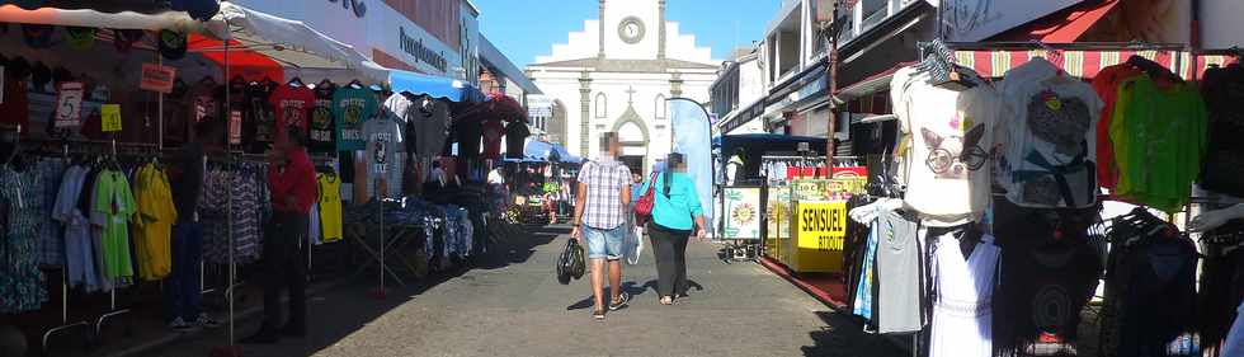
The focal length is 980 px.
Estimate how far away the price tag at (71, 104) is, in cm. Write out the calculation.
Endpoints: (71, 81), (67, 127)
True span ≈ 32.8 cm
Span in the image = sqrt((71 - 67)^2 + (127 - 81)^2) = 46 px
Depth = focal length * true span / span in the image = 980 * 32.8 / 46 = 698.8 cm
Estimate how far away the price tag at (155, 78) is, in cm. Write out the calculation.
Endpoints: (140, 74), (174, 80)
True span ≈ 26.1 cm
Span in the image = sqrt((174 - 140)^2 + (80 - 74)^2) = 35 px
Depth = focal length * true span / span in the image = 980 * 26.1 / 35 = 730.8 cm
